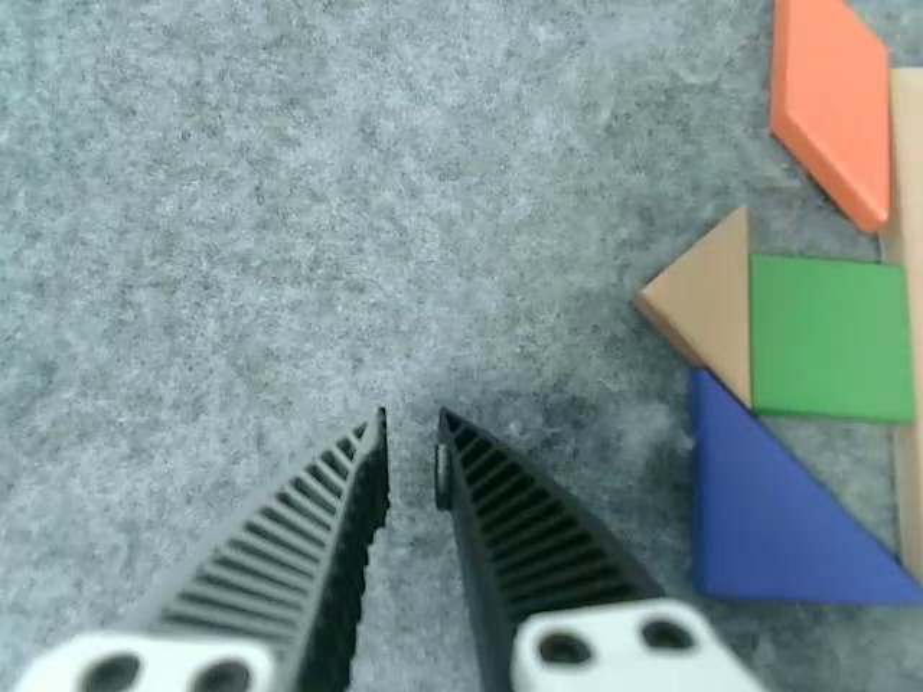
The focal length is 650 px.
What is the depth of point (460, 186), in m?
0.164
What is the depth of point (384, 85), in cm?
17.1
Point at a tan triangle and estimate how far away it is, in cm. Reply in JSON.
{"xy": [710, 300], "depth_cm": 14.6}
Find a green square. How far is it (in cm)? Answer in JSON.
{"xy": [828, 338], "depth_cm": 14.3}
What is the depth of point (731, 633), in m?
0.141
